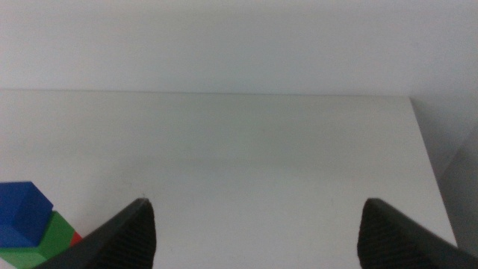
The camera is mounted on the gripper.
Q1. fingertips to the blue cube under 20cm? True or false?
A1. false

